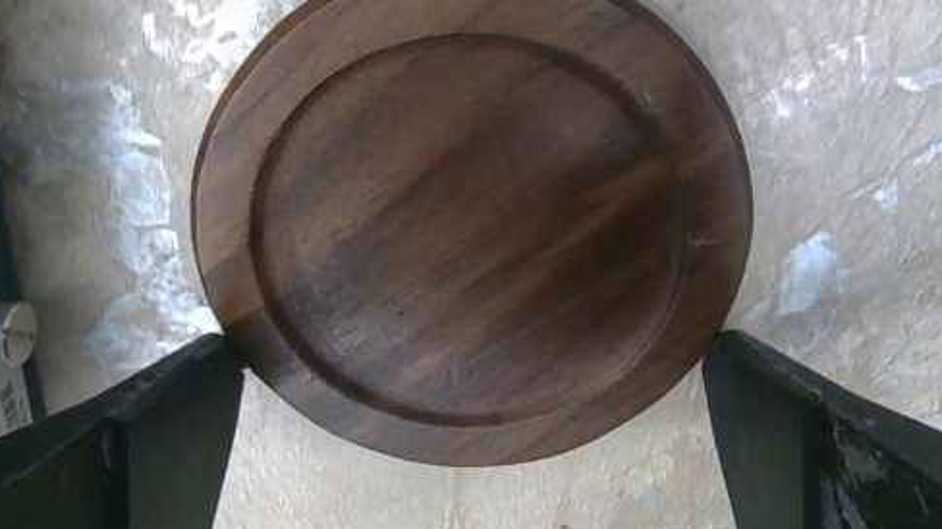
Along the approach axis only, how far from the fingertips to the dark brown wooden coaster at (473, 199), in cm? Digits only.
0.7
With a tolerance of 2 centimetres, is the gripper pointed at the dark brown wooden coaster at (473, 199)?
No
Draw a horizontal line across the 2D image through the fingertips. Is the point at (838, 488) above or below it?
Below
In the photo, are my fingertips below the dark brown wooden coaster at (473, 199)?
Yes
